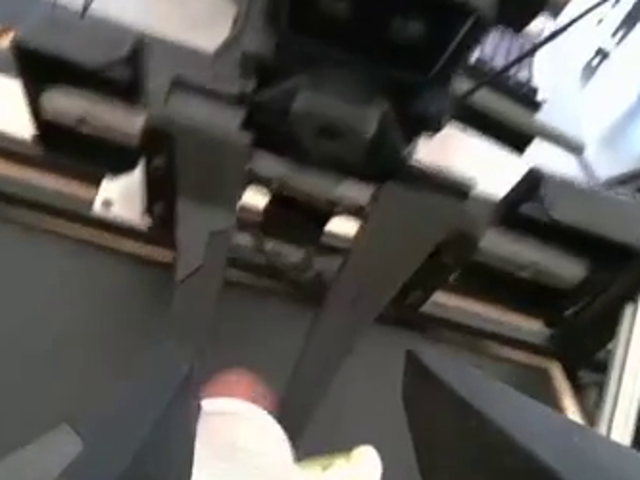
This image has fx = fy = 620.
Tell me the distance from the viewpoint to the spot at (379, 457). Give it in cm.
42.9 cm

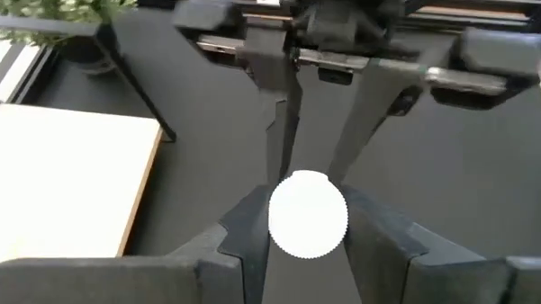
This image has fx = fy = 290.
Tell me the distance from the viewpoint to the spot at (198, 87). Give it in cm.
41.4 cm

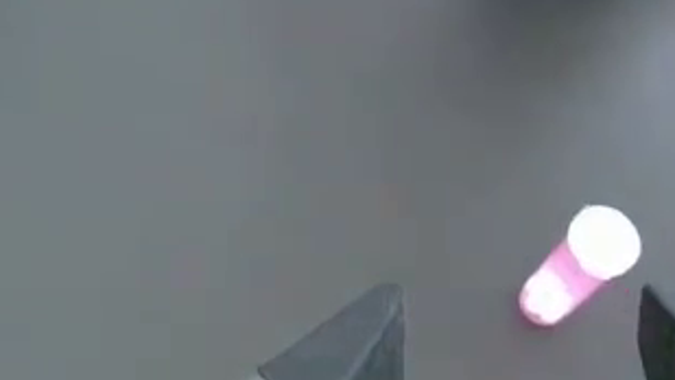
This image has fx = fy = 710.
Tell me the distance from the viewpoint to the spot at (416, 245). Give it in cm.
30.5 cm

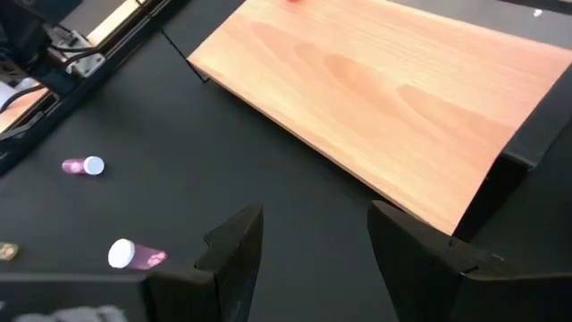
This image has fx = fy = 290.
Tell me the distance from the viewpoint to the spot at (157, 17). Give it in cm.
55.6 cm

